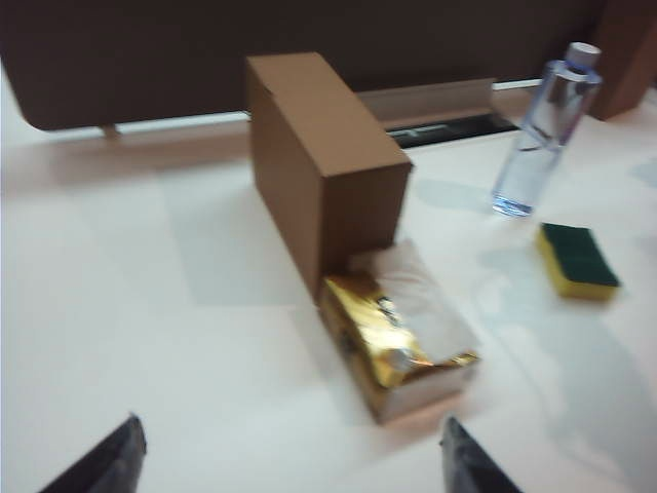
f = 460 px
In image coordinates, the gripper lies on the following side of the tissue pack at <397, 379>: left.
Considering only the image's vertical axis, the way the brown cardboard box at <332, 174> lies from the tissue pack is up.
